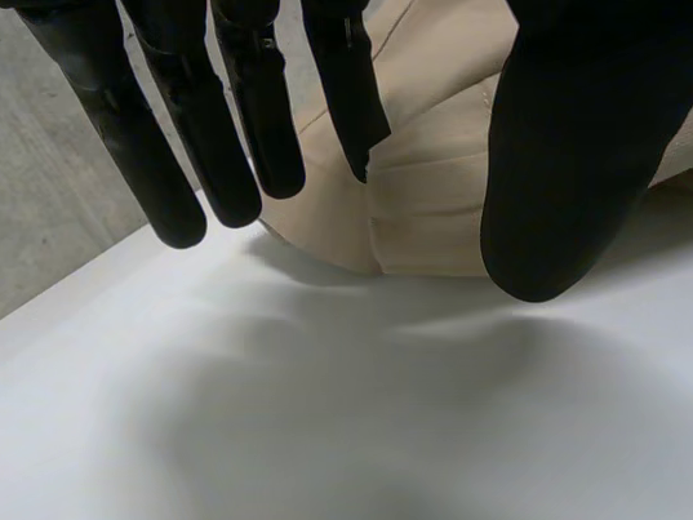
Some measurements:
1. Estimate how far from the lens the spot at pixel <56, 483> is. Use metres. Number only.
0.147
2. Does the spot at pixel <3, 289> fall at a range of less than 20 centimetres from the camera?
no
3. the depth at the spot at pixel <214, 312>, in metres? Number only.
0.210
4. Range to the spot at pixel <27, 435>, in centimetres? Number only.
18.4
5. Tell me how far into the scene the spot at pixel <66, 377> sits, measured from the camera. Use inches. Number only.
8.7
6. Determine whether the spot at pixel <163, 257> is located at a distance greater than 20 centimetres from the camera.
yes
